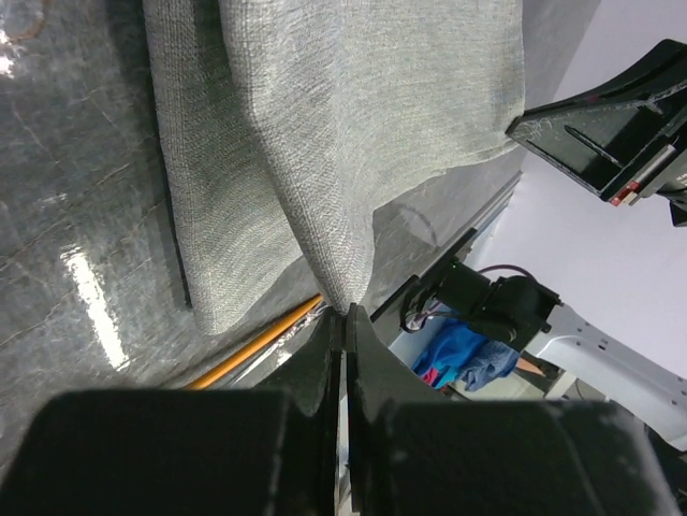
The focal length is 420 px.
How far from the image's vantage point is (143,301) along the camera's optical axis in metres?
0.159

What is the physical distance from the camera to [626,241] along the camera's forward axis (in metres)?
0.714

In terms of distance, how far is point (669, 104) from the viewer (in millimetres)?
262

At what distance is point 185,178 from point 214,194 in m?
0.014

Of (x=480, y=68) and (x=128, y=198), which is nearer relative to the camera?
(x=128, y=198)

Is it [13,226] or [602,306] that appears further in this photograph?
[602,306]

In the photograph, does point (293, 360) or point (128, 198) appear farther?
point (128, 198)

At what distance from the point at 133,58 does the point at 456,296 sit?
50.3 centimetres

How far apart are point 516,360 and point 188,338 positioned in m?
0.981

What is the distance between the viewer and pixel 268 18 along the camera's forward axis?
96mm

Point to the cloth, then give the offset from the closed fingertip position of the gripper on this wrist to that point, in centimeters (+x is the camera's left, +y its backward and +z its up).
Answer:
[322, 129], offset (0.6, 3.1, 5.5)

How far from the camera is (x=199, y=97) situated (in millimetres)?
122

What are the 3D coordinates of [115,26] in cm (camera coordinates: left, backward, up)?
(5.7, -10.2, 5.7)

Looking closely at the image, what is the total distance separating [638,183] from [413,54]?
189 millimetres

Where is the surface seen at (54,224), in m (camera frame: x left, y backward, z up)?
(0.082, -0.115, 0.010)

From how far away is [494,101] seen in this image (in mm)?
273

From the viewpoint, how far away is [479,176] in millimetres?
502

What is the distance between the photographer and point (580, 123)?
0.277m
